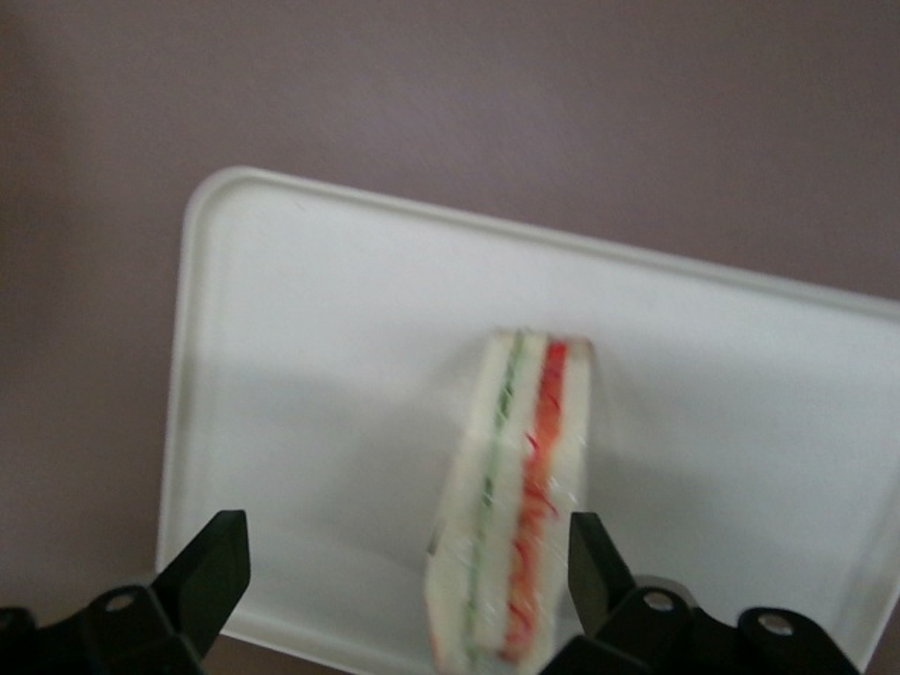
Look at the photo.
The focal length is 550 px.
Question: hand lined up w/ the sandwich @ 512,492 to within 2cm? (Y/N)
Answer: N.

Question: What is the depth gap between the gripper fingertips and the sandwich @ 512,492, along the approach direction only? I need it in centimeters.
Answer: 5.9

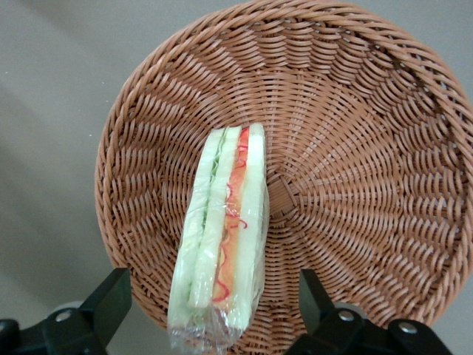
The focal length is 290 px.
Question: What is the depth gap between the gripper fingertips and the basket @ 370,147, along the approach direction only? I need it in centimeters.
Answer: 8.6

